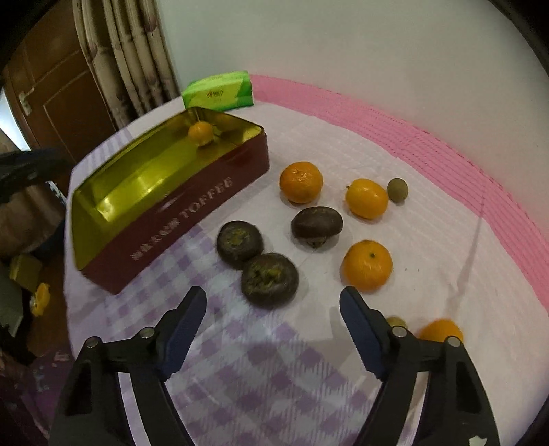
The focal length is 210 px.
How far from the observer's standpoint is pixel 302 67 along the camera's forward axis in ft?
1.273

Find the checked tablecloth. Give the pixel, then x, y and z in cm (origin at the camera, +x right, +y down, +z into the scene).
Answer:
[267,370], at (-0.3, 9.4, 12.3)

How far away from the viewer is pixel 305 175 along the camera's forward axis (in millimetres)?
181

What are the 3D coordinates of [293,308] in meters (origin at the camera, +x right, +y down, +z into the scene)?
(0.016, 0.056, 0.147)

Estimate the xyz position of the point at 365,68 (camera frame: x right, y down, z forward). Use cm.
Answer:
(18.1, -31.9, 28.8)

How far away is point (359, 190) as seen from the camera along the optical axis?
0.565 ft

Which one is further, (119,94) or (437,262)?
(119,94)

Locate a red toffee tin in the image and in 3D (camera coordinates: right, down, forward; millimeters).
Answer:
(191, 202), at (-72, -27, 180)

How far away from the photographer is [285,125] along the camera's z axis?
293 millimetres

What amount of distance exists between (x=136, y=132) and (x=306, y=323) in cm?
49.9

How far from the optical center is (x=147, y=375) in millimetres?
49

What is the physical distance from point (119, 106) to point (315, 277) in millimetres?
1276

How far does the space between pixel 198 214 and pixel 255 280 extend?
92 mm

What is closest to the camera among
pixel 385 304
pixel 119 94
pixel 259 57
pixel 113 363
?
pixel 113 363

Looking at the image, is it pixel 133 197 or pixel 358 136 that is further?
pixel 358 136

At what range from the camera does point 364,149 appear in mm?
249

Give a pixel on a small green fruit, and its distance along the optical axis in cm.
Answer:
[397,189], 18.4 cm

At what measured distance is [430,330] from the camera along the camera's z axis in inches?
4.13

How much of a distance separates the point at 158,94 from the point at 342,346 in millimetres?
1334

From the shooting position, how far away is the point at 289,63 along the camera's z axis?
403 mm
